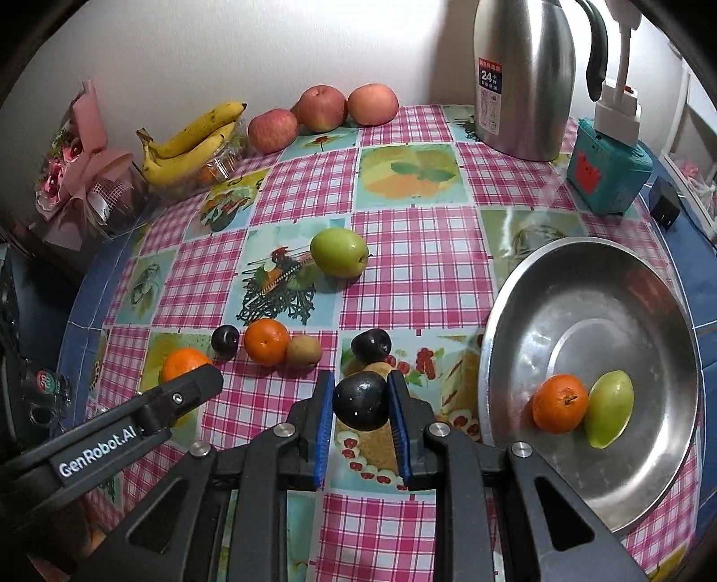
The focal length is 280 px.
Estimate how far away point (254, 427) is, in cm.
19.1
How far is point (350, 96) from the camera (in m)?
0.306
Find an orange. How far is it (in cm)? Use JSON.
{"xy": [561, 396], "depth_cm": 12.4}
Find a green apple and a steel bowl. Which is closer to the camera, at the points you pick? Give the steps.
Green apple: pixel (339, 251), depth: about 20.2 cm
Steel bowl: pixel (581, 308), depth: about 16.9 cm
Comparison: 16.9 < 20.2
Closer: steel bowl
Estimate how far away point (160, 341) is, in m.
0.253
